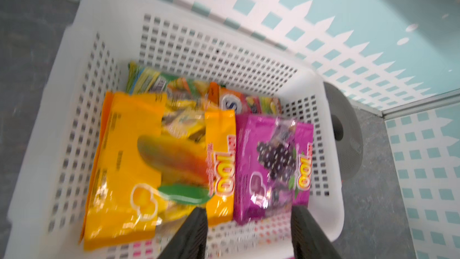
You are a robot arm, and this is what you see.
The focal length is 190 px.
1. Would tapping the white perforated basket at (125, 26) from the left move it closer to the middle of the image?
Yes
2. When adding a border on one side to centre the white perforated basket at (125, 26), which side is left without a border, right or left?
Right
